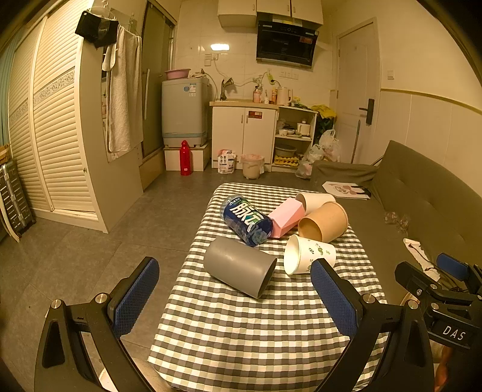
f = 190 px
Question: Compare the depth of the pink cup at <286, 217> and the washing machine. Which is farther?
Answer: The washing machine

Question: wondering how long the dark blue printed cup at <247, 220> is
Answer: 12.5 cm

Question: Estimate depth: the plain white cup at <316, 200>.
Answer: 42.3 cm

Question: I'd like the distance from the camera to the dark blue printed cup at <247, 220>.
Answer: 35.0 cm

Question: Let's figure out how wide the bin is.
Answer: 22.1 cm

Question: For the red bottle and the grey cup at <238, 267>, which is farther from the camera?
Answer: The red bottle

